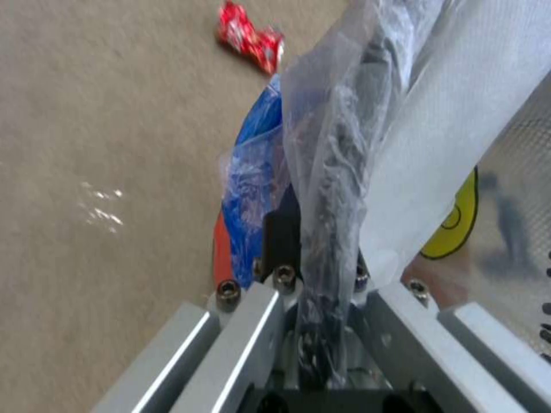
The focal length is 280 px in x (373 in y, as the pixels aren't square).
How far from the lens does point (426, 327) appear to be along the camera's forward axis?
71mm

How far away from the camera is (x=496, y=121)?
0.131m

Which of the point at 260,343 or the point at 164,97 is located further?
the point at 164,97

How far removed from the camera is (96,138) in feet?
1.245

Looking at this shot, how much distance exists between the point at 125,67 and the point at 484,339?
48.8cm

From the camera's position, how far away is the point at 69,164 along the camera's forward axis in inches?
13.97

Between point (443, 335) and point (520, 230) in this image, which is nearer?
point (443, 335)

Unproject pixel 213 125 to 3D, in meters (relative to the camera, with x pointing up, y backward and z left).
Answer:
(0.098, -0.469, 0.103)

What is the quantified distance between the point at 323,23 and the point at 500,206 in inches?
23.77

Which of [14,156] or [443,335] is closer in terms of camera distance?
[443,335]

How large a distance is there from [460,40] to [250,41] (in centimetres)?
45.1

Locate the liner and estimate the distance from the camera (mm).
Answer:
(333, 172), 85 mm

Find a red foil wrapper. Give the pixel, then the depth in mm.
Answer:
(249,36), 506 mm

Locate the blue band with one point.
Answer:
(258,172)

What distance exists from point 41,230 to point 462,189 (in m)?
0.425

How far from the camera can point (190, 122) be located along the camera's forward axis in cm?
45.1

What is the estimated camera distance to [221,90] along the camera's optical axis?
0.495 m

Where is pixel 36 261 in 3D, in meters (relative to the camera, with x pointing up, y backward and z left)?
(-0.048, -0.314, 0.268)

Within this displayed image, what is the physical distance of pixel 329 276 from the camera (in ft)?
0.285

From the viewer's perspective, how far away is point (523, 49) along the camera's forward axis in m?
0.113
